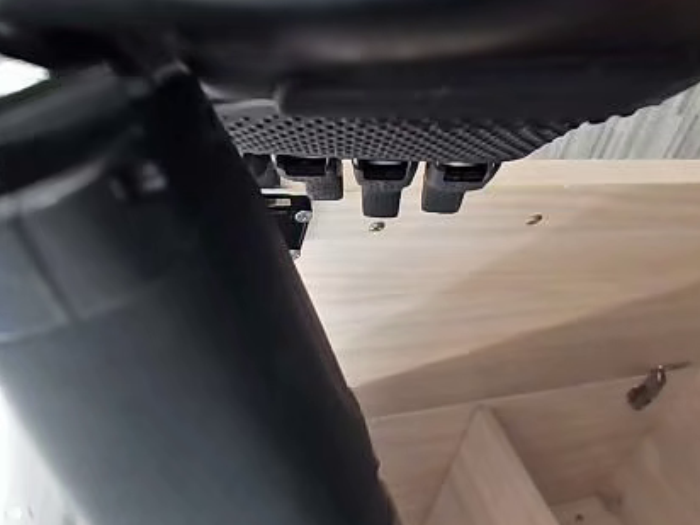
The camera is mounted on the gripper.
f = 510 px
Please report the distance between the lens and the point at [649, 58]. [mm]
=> 61 millimetres
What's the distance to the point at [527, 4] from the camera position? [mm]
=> 53 millimetres
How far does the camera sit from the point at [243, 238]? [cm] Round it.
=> 6 centimetres
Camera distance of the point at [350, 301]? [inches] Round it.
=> 12 inches
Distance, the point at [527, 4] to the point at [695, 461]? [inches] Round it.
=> 30 inches
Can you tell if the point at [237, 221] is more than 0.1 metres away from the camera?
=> no
